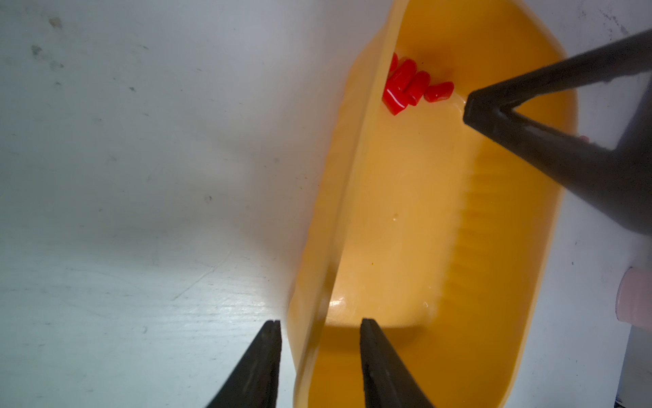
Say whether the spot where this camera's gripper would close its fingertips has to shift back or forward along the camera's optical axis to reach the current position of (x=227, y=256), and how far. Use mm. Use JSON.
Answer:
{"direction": "forward", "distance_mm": 45}

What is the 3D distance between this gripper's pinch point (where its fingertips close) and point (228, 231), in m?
0.080

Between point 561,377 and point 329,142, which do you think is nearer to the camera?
point 329,142

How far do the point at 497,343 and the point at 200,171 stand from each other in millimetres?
238

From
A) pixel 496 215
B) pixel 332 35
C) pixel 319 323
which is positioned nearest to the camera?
pixel 319 323

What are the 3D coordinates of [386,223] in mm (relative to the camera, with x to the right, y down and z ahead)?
(51, 17, 180)

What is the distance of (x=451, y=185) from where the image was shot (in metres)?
0.202

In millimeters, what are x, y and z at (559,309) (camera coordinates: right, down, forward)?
(320, 136, 306)

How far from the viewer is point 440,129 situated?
7.50 inches

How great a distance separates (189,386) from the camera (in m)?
0.140

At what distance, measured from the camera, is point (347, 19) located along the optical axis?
0.506 feet

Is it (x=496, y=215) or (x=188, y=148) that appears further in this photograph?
(x=496, y=215)

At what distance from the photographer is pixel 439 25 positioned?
5.69 inches

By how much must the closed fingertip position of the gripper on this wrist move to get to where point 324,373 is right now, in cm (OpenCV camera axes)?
(0.1, 5.9, 6.1)

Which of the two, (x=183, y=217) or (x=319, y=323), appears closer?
(x=319, y=323)

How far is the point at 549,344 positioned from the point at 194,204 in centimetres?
45.6

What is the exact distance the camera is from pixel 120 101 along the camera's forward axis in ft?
0.375

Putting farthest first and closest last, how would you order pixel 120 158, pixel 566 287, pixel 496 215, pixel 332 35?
pixel 566 287
pixel 496 215
pixel 332 35
pixel 120 158

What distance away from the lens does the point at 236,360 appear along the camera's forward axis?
0.490 feet

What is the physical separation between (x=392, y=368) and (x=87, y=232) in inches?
5.90

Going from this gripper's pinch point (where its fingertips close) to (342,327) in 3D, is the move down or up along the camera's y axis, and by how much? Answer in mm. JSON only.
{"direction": "down", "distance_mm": 40}

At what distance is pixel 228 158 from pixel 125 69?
61mm

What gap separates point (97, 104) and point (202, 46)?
0.058m

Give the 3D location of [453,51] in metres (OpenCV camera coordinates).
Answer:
(0.092, -0.098, 0.159)

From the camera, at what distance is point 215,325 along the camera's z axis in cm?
14.2

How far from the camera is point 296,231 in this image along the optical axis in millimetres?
156

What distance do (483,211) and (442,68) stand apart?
0.380 feet
